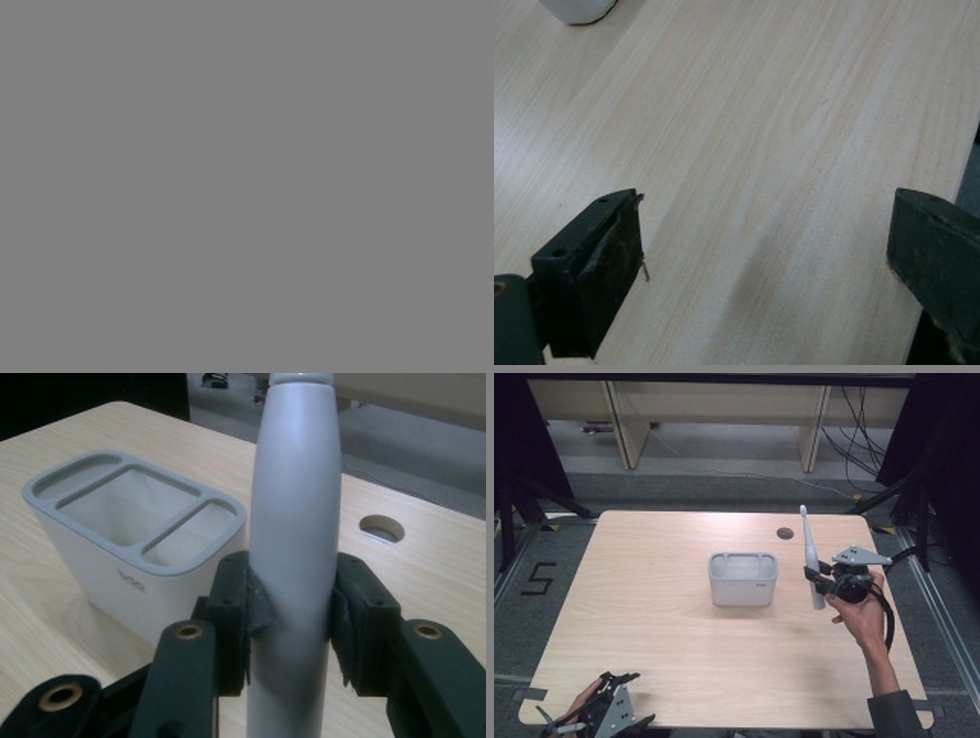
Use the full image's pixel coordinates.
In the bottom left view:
Q: Give me the depth of pixel (400,460). Measure in cm.
A: 176.6
Q: How far off is the toothbrush handle @ (293,562) from whoever took this picture, in cm?
A: 8.5
Q: Which of pixel (229,518) and pixel (318,708) is at the greater distance from the camera?
A: pixel (229,518)
Q: How far does the toothbrush handle @ (293,562) sit from pixel (229,518), in cm?
A: 13.6
Q: Say how far pixel (375,691) is from pixel (445,607). Measure in cm.
A: 26.2
Q: what is distance of pixel (445,607) to the camera
Measure in cm.
A: 29.0
Q: How far away does pixel (128,672) sit from the point where this was shot, in cm?
A: 25.2
Q: What's the distance from my viewpoint to pixel (375,691), in cm?
A: 7.7
